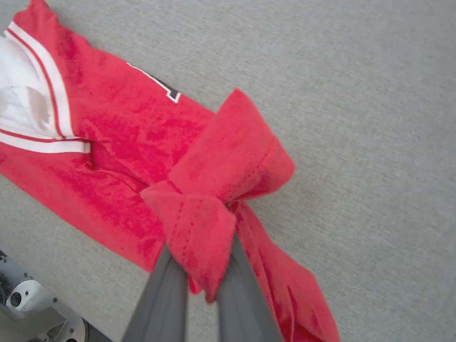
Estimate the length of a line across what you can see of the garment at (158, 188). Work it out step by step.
Physical size ~ 14.6 cm
Endpoints: (124, 257), (200, 105)
Size in pixels = sqrt((200 - 124)**2 + (257 - 105)**2) = 170 px
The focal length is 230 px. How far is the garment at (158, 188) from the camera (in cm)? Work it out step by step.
Distance from the camera = focal length * physical size / size in pixels = 230 * 14.6 / 170 = 19.8 cm
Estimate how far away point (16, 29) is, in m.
0.238
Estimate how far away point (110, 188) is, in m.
0.207
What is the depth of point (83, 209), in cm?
21.0
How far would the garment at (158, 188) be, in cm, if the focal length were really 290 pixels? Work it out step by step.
Distance from the camera = focal length * physical size / size in pixels = 290 * 14.6 / 170 = 24.9 cm
